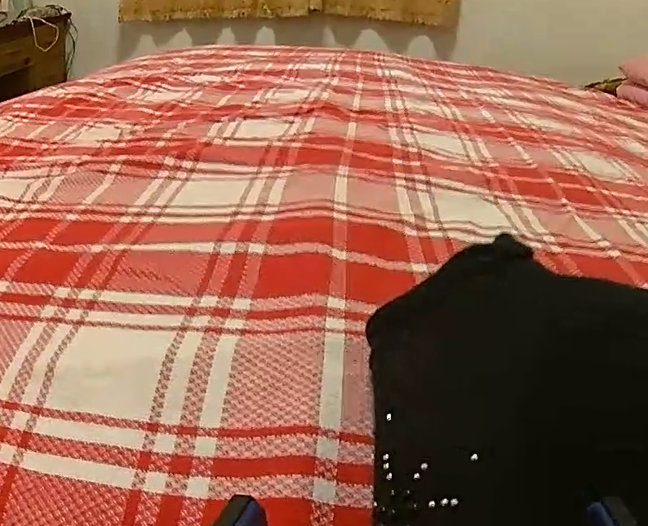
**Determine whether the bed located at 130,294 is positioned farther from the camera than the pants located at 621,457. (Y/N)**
Y

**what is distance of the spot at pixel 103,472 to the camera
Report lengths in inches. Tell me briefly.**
The depth of the spot at pixel 103,472 is 5 in.

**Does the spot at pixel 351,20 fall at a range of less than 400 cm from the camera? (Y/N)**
Y

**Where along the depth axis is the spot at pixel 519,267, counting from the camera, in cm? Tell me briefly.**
The camera sees the spot at pixel 519,267 at a depth of 15 cm.

